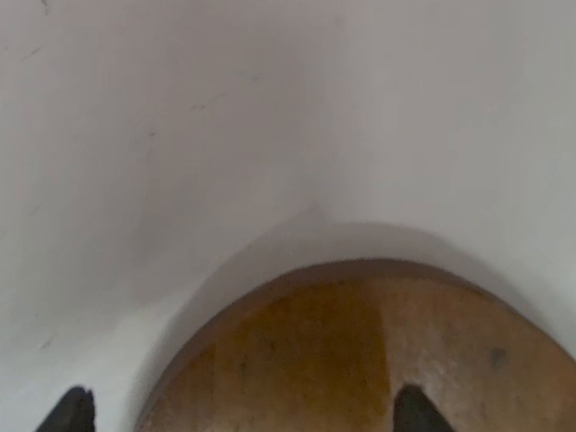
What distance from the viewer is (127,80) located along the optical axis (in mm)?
104

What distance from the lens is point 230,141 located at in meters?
0.109

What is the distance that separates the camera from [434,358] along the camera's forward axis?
0.114 metres

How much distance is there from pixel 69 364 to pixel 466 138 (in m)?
0.096

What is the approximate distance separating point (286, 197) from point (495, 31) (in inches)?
2.13

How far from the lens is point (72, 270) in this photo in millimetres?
112

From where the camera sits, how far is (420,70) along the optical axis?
109 mm

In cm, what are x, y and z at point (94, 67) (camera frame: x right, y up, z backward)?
(-4.0, 2.9, -10.3)

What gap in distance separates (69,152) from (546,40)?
4.02 inches

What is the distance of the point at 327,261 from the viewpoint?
0.117 m

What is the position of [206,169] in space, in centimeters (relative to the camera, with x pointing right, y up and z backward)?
(-1.7, 1.0, -11.0)

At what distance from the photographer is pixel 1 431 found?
118 millimetres

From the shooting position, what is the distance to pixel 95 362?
11.7cm

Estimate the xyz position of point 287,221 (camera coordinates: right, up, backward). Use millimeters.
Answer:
(-1, 0, -114)

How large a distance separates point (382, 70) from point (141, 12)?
5.1cm

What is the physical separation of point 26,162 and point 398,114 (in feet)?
0.257

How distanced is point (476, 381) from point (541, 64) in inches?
2.43

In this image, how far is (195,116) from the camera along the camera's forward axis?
107 millimetres
